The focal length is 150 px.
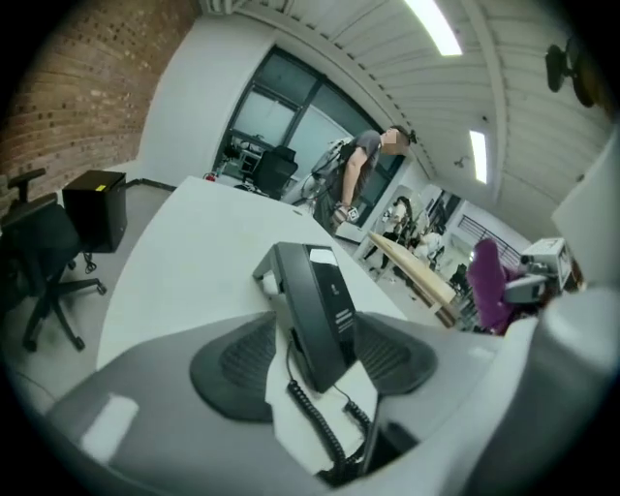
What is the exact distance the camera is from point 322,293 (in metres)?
0.20

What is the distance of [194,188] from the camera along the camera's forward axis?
16.12 inches

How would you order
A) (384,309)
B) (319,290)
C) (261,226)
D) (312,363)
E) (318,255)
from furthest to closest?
1. (261,226)
2. (384,309)
3. (318,255)
4. (319,290)
5. (312,363)

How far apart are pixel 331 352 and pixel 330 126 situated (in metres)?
2.94

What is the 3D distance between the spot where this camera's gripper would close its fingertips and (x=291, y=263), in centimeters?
10.0

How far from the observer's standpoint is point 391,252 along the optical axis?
3.858 feet

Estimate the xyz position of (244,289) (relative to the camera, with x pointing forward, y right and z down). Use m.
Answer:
(0.223, -0.108, 0.078)

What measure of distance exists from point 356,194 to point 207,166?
6.296 ft

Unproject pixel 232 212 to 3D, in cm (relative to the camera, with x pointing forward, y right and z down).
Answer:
(41.1, -23.9, -9.1)

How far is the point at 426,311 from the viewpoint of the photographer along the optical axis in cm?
230.6

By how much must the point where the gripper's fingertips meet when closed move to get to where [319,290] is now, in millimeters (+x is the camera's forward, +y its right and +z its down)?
(94, 5, 16)

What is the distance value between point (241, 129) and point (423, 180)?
4.30 metres

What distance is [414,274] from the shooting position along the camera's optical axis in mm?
980

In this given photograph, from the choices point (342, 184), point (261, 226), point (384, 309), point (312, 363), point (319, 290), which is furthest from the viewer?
point (342, 184)

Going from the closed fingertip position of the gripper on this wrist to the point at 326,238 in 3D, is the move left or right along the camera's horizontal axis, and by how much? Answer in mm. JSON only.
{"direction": "right", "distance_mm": 61}

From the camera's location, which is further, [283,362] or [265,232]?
[265,232]

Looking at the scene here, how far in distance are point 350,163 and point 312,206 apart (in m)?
0.42

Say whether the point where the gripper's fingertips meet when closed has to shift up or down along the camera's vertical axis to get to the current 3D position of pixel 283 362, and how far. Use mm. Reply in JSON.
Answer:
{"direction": "down", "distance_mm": 98}

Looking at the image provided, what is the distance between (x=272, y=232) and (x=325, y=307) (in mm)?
306

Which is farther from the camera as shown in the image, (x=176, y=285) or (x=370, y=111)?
(x=370, y=111)

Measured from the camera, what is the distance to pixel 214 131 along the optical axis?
137.8 centimetres

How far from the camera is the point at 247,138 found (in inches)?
69.54

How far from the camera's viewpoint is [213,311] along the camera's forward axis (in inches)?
6.46

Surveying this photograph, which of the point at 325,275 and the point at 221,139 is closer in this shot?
the point at 325,275

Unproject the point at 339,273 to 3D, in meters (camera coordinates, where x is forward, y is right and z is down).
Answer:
(0.251, 0.051, 0.055)

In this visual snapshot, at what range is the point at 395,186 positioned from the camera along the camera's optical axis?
3.03 metres

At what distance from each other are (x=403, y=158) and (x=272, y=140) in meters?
3.02
